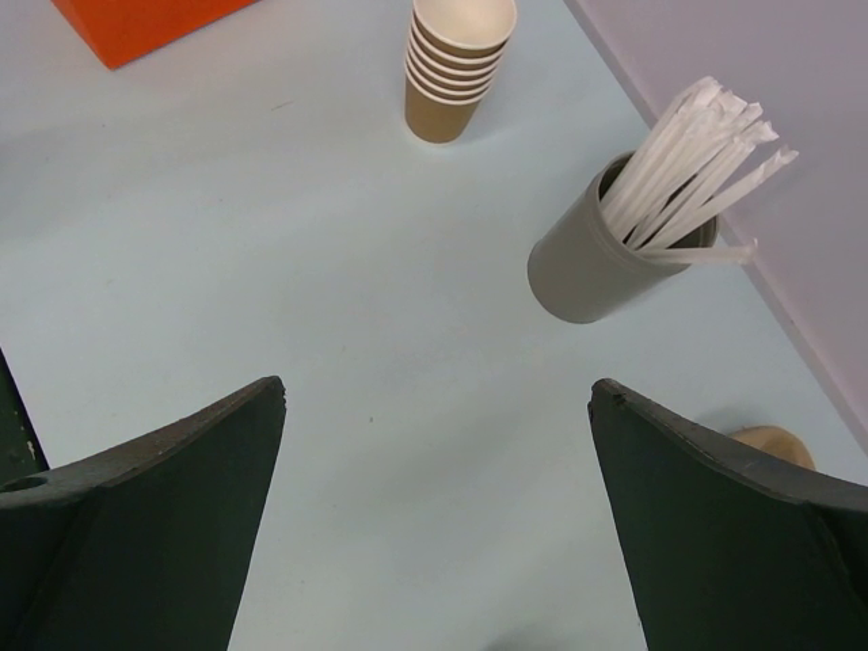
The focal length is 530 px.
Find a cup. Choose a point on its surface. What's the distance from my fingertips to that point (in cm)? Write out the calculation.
Where the fingertips would meet: pixel (435, 389), depth ≈ 14.9 cm
Cup: pixel (438, 118), depth ≈ 51.6 cm
Forward = object depth − fingertip depth = 51.6 − 14.9 = 36.7 cm
Right of the fingertips ≈ 0.0 cm
Down from the fingertips ≈ -22.2 cm
Straight-line distance = √(forward² + right² + down²) = √(36.7² + 0.0² + (-22.2)²) = 42.9 cm
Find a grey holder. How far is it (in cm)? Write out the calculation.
Location: (583, 274)
Opposite edges: (572, 207), (627, 300)
Span in pixels = √((627 − 572)² + (300 − 207)²) = 108 px
Real span ≈ 9.9 cm
Distance from the camera = focal length × real span / span in pixels = 530 × 9.9 / 108 = 48.6 cm
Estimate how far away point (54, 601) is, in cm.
6.4
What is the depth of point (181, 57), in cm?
54.1
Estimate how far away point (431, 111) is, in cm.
50.6
